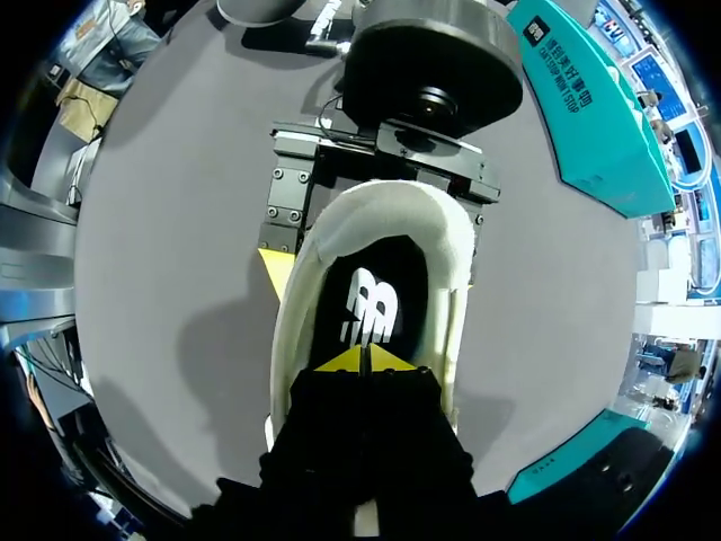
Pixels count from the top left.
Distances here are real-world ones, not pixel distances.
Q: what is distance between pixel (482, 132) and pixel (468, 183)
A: 0.137 m.
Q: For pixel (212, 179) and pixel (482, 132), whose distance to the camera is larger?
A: Pixel (482, 132).
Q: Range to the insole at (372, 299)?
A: 0.130 m.
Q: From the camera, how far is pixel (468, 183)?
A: 0.117 m.
